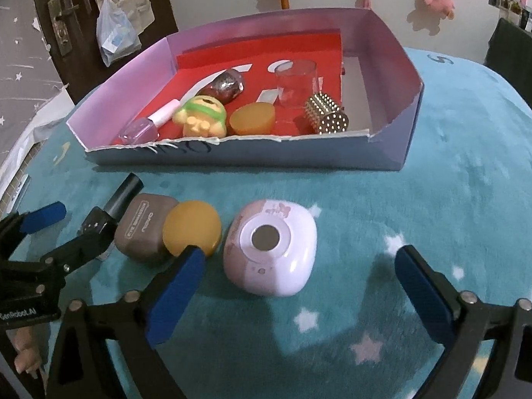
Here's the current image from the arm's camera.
- The pale pink compact near (271, 248): how wide (cm)?
- 4.5 cm
- Quick one: the pale pink compact near (271, 248) or the teal cloth near (470, 152), which is farther out from the camera?
- the teal cloth
